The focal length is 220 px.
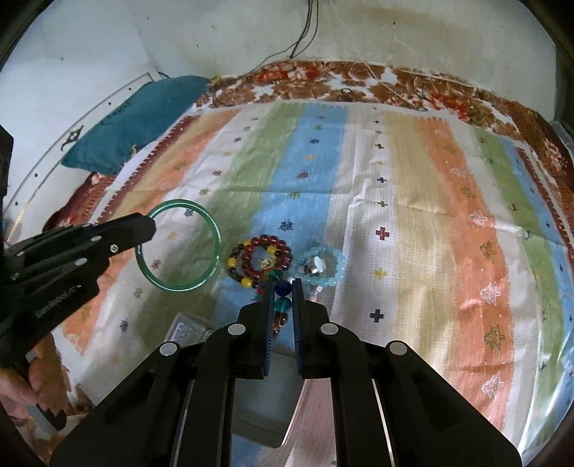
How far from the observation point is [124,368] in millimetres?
208

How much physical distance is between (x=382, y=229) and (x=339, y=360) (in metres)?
0.262

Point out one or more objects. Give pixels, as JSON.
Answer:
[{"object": "dark red bead bracelet", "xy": [267, 257]}, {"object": "pale blue bead bracelet", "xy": [323, 268]}]

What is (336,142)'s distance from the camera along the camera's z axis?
0.437 metres

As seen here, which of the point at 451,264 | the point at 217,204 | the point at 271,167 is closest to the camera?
the point at 451,264

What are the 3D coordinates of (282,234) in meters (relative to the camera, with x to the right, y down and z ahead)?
(-0.005, -0.001, 0.323)

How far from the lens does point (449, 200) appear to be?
0.990ft

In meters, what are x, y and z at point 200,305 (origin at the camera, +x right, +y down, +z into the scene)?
(-0.115, 0.094, 0.269)

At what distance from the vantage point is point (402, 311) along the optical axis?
0.726 ft

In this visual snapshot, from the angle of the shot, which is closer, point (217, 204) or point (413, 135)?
point (217, 204)

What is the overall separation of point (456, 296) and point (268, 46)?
3.384ft

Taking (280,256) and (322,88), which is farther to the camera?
(322,88)

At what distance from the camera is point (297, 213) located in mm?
340

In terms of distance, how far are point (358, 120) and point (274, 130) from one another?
0.711 feet

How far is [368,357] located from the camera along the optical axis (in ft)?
0.216

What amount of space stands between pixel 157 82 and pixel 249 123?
711mm

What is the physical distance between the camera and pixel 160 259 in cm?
32.1

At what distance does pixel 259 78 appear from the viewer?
0.745m
